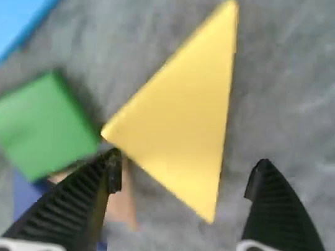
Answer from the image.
Query: Tell me if the green square at (37, 125) is wider than 2 cm.
Result: yes
